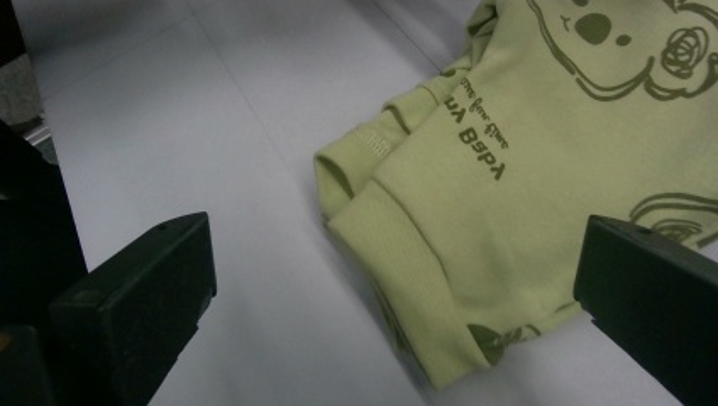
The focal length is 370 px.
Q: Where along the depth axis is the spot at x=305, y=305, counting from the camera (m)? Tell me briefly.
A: Around 0.16 m.
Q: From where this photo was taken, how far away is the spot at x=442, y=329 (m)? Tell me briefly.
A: The camera is 0.12 m from the spot at x=442, y=329.
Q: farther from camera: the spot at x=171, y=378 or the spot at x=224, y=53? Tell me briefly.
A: The spot at x=224, y=53 is further.
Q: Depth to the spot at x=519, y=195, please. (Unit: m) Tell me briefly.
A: Approximately 0.13 m.
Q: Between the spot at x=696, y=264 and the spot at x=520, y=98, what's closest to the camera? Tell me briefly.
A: It looks like the spot at x=696, y=264 is nearer.
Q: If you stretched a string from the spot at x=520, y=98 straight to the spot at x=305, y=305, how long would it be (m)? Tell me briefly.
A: Estimated: 0.12 m.
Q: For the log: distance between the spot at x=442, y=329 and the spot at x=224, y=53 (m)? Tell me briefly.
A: Somewhere around 0.19 m.
